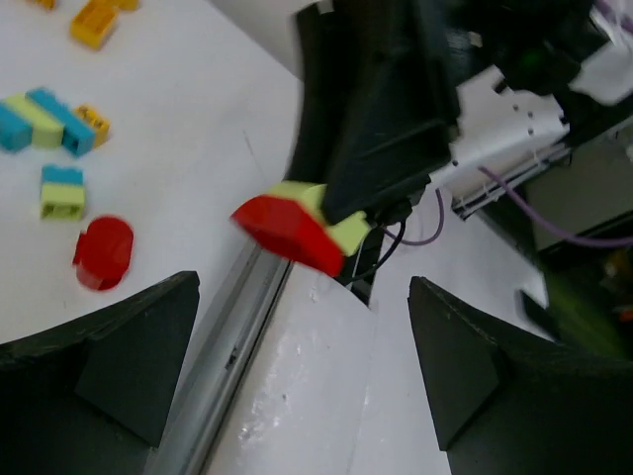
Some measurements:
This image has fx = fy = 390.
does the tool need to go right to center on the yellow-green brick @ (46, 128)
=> no
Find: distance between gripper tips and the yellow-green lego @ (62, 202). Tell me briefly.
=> Roughly 289 mm.
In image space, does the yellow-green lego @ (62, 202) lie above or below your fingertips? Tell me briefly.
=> The yellow-green lego @ (62, 202) appears above the fingertips in the 2D image.
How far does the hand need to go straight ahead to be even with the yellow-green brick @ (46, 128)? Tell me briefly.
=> Estimated 224 mm.
